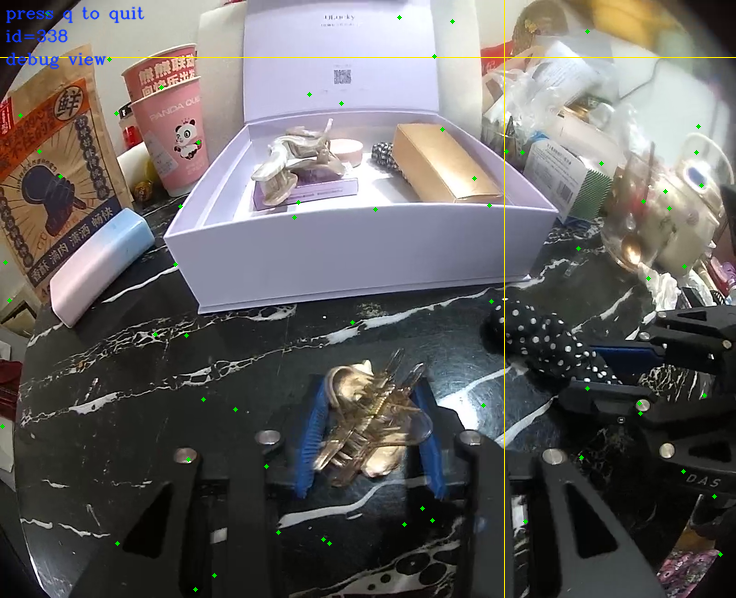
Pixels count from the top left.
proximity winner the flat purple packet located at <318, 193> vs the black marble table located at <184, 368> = black marble table
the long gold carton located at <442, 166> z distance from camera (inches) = 7.2
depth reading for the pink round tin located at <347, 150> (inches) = 10.0
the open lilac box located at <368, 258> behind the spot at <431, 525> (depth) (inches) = 2.1
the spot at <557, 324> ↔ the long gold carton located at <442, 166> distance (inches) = 5.4
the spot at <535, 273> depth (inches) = 7.3
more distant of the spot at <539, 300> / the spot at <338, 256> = spot at <539, 300>
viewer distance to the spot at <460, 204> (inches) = 5.0
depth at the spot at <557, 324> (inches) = 4.7
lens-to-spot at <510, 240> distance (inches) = 5.8
